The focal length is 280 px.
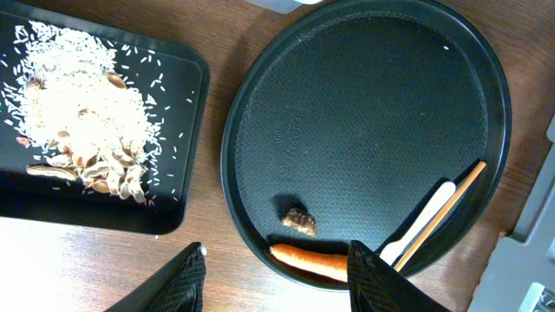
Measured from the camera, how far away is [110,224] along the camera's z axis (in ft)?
0.914

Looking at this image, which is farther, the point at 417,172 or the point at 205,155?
the point at 417,172

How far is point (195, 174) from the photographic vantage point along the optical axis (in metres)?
0.317

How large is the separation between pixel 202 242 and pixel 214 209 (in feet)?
0.149

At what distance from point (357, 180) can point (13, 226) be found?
387mm

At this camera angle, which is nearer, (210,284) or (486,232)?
(210,284)

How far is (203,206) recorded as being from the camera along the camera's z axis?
328 millimetres

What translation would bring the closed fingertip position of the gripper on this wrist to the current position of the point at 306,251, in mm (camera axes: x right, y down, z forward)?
(37, 86, 258)

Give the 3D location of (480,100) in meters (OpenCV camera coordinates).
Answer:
(0.257, -0.071, 0.354)

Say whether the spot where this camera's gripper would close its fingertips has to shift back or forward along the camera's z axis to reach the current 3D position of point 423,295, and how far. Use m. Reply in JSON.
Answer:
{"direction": "back", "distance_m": 0.035}

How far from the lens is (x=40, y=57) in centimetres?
25.8

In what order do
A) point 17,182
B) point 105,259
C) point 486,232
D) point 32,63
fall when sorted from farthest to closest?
point 486,232
point 105,259
point 17,182
point 32,63

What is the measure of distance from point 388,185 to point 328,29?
20.4cm

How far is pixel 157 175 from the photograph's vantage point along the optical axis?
12.04 inches

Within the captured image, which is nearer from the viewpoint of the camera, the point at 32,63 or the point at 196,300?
the point at 196,300

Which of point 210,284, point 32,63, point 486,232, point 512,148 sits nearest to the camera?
point 32,63

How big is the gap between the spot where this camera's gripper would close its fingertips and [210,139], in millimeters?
232

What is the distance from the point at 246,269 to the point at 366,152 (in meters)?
0.212

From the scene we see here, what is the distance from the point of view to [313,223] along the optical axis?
1.144ft

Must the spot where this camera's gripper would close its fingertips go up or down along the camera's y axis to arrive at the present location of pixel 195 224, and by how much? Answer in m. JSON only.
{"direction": "down", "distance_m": 0.046}

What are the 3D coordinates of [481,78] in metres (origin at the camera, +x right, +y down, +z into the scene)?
(0.248, -0.095, 0.340)

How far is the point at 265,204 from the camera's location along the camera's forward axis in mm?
338

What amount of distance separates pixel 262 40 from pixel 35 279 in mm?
366

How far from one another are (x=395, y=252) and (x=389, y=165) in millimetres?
125

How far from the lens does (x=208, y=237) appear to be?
1.112ft

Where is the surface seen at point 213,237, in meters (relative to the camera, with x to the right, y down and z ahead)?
(-0.078, 0.097, 0.340)

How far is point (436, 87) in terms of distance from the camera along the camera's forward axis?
0.338 m
